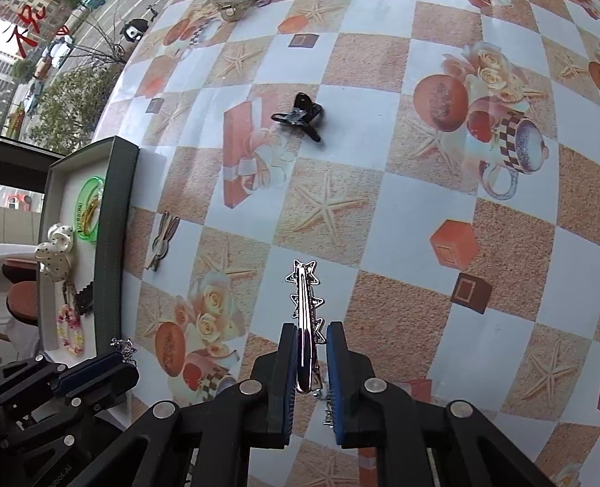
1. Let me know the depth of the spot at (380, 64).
The spot at (380, 64) sits about 18.6 cm away.
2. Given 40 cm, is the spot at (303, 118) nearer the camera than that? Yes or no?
yes
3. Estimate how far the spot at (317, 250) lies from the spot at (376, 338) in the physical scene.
roughly 6.9 cm
